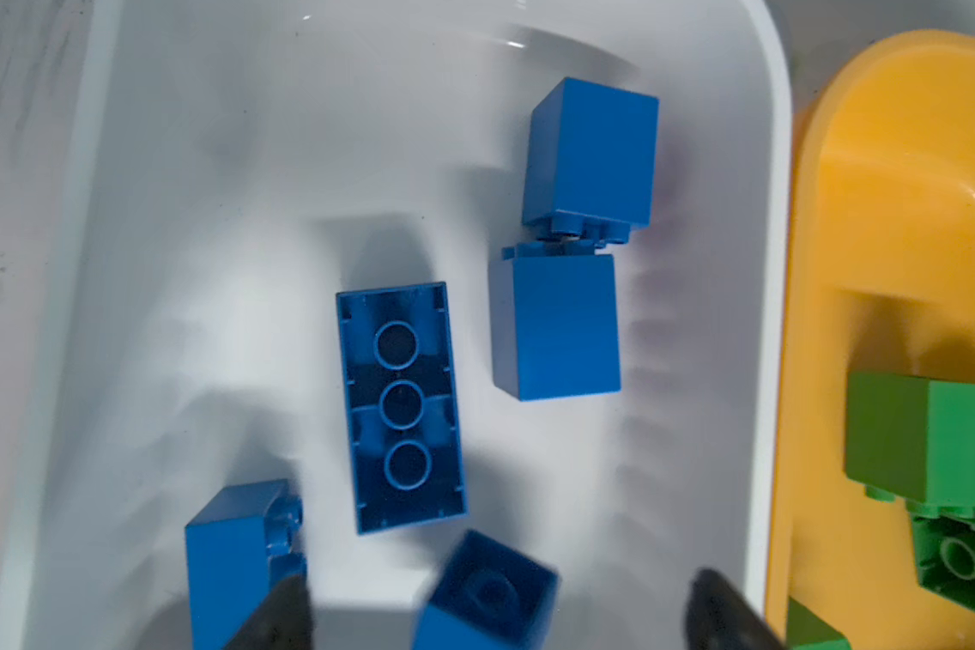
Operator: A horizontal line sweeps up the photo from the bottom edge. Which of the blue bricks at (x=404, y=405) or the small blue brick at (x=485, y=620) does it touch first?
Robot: the small blue brick
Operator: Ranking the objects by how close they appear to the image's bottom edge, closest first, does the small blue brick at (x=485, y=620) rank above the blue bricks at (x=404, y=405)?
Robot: yes
